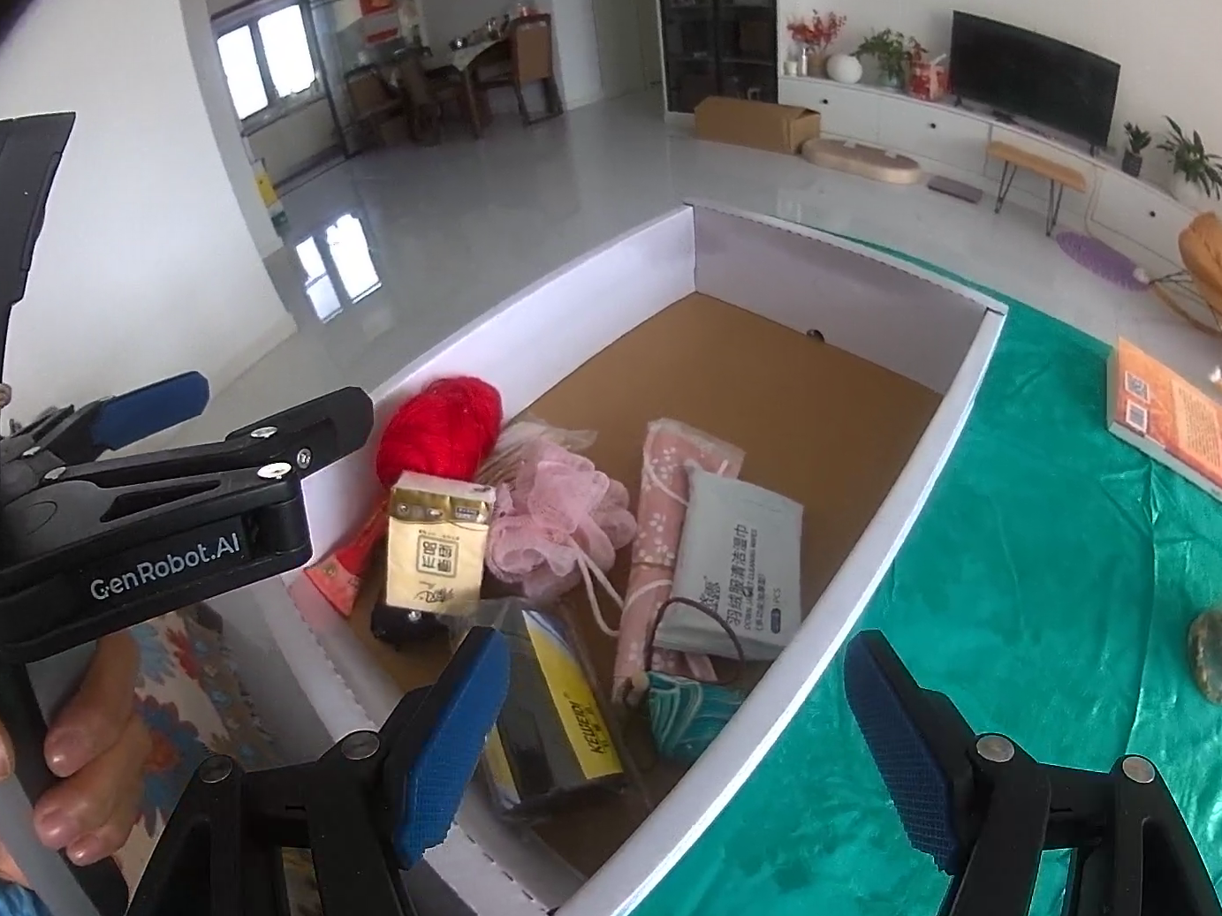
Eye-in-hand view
Measuring how far the yellow-black packet at column 553, row 720 is from the wipes pack, with the tape's end hooked on the yellow-black packet at column 553, row 720, which way does the tape run across the photo: left or right?
=> right
If the yellow-black packet at column 553, row 720 were nudged slightly rightward in the image, would it get farther sideways from the wipes pack?
=> no
Printing this photo line by line beginning at the top, would the pink patterned pouch start printing later than the yellow-black packet at column 553, row 720?
=> no
In a top-to-bottom list of what's in the photo, would the wipes pack be placed ahead of the yellow-black packet at column 553, row 720?
=> yes
